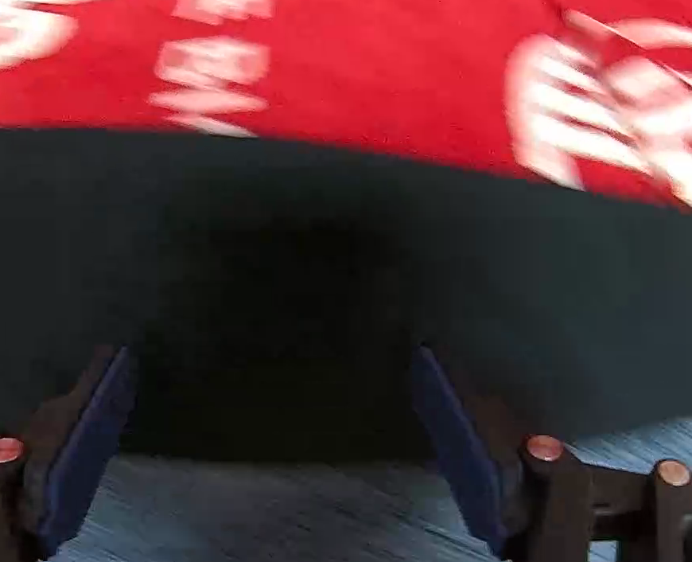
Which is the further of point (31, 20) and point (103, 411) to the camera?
point (31, 20)

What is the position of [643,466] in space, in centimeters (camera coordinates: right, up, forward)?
(10.8, -6.8, 14.3)

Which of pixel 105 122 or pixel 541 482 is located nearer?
pixel 541 482

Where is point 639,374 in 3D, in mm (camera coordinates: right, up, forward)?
(109, -37, 156)

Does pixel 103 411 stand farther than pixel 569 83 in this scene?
No

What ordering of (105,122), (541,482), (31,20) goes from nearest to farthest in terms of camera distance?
(541,482) → (105,122) → (31,20)

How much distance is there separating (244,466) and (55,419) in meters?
0.071

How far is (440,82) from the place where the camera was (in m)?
0.207

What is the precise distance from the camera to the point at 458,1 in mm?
249

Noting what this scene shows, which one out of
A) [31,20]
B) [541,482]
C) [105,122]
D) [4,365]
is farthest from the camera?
[31,20]

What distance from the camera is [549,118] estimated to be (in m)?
0.208

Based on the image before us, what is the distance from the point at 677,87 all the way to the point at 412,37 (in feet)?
0.553

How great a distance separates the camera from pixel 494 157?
19.1 centimetres

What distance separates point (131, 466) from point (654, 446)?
0.179 meters

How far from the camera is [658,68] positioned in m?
0.236

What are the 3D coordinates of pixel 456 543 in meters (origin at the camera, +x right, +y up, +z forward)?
(0.036, -0.081, 0.133)

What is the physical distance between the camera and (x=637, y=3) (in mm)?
275

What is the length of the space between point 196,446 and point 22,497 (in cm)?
8.0

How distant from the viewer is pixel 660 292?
0.169m

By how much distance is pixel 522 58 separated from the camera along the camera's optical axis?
0.230 meters

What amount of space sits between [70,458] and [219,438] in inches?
2.85

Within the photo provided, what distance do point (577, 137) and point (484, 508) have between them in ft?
0.617

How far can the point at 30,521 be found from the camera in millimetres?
57
